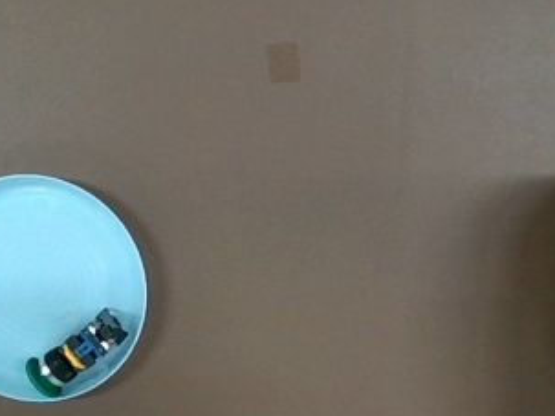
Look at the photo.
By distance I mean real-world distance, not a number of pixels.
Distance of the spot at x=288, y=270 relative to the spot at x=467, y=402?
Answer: 18.4 cm.
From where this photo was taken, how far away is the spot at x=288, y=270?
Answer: 57.3 cm.
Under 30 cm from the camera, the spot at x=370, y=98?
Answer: Nope.
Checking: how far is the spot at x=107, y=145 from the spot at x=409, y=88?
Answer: 24.1 cm.
